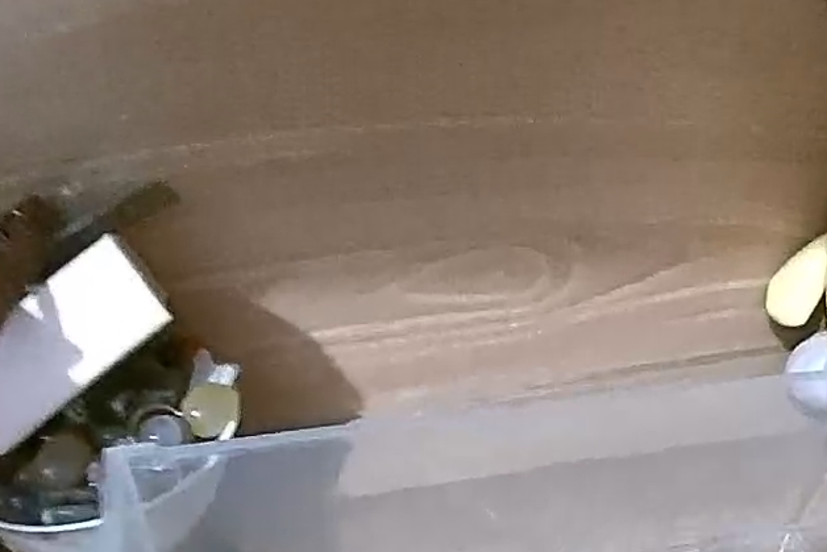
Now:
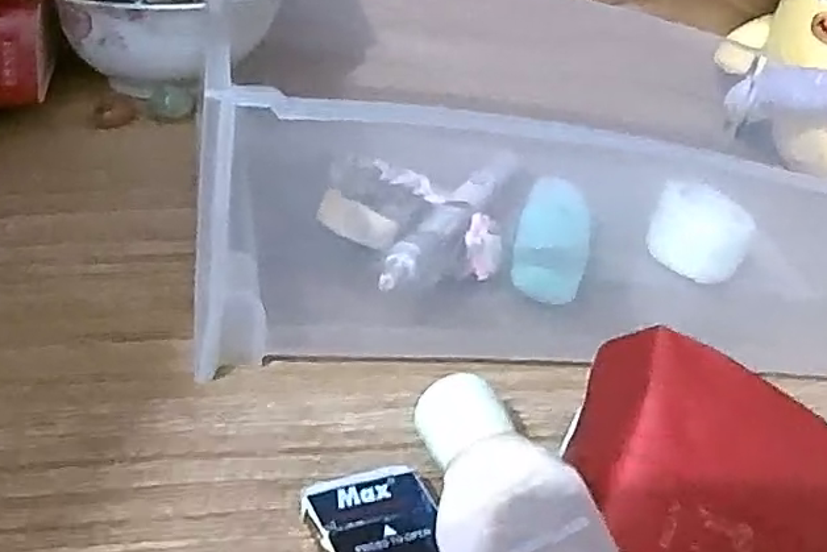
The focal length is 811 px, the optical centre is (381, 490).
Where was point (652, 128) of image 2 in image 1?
[710, 502]
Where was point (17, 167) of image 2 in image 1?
out of view
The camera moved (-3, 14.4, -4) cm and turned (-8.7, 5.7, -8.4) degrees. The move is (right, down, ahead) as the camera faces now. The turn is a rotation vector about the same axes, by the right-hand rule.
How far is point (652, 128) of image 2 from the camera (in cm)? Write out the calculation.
Same point in image 1: (710, 502)
Lens distortion: too large to triangulate
Estimated depth ≈ 33.5 cm
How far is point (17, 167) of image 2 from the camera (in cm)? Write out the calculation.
Same point in image 1: out of view, so can't triangulate
Estimated depth ≈ 26.5 cm
